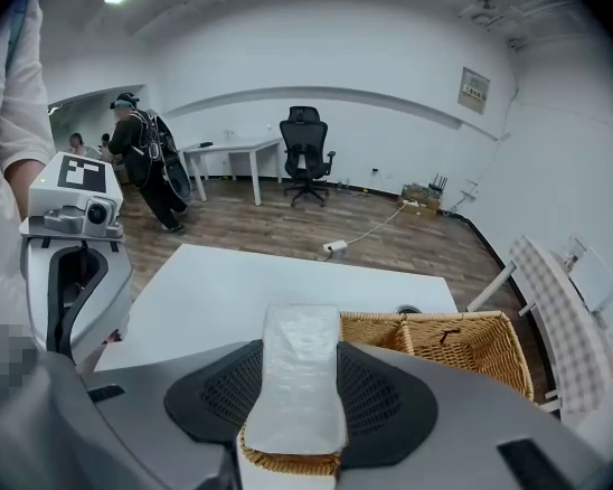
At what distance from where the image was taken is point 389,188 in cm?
245.9

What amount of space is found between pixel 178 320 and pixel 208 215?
2.08m

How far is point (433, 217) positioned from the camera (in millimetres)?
2208

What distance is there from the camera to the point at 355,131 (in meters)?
2.08

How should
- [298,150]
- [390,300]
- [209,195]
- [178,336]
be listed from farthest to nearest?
1. [209,195]
2. [298,150]
3. [390,300]
4. [178,336]

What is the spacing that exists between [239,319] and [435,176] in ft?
9.89

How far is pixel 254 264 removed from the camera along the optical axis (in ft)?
1.02

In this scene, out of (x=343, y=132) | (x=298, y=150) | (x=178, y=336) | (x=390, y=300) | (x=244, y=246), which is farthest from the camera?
(x=343, y=132)

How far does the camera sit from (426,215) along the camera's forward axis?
2192 mm

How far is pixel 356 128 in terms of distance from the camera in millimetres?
2049

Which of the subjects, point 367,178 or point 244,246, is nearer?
point 244,246

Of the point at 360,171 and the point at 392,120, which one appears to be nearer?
the point at 392,120

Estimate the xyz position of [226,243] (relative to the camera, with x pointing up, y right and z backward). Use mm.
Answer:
(25, -780, -1561)

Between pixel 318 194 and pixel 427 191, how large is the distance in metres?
1.58

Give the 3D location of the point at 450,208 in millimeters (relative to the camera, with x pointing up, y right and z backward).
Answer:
(639, 2366, -2335)

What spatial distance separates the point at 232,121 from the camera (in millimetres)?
2187

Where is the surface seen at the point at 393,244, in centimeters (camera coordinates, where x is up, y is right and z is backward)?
(1.6, 89.7, -166.3)

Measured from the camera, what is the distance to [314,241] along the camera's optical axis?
1.64 metres

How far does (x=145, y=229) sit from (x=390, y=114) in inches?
139.05

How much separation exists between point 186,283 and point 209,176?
340.3cm

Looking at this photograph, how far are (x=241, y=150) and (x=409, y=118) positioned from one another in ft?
7.07

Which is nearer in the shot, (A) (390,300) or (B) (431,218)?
(A) (390,300)

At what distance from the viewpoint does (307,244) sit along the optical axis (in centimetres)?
159.3
